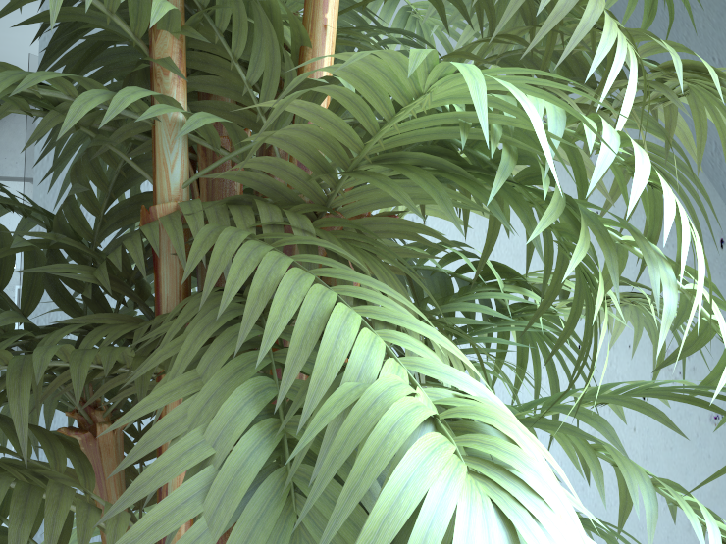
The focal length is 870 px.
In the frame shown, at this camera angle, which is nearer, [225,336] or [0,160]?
[225,336]

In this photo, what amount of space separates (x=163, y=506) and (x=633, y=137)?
1635 mm

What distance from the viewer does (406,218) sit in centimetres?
173

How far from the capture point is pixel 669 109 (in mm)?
707

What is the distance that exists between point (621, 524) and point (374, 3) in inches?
25.0

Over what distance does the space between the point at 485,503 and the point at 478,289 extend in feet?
1.30

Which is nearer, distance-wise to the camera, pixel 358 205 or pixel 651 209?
pixel 651 209

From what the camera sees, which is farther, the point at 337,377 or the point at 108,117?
the point at 108,117

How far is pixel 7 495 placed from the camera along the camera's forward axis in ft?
2.26

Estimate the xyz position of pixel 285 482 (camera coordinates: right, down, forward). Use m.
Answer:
(-0.03, 0.09, 0.37)

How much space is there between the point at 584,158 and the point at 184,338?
1.38ft

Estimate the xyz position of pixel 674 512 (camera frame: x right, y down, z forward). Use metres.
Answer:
(0.25, 0.19, 0.68)

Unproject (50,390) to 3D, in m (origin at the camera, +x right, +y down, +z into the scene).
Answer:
(-0.22, 0.08, 0.62)

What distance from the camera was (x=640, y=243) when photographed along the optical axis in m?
0.50

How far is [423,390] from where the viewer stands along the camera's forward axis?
0.39 meters

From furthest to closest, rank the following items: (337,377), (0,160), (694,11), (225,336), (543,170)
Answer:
1. (0,160)
2. (694,11)
3. (543,170)
4. (225,336)
5. (337,377)

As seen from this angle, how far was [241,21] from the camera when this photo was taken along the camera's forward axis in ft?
1.89

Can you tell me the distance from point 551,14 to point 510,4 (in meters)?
0.03

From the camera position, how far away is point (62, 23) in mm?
684

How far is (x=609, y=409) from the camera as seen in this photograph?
1769 mm

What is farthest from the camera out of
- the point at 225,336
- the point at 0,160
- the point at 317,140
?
the point at 0,160

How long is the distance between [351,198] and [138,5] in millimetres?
178

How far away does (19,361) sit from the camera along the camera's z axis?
492mm
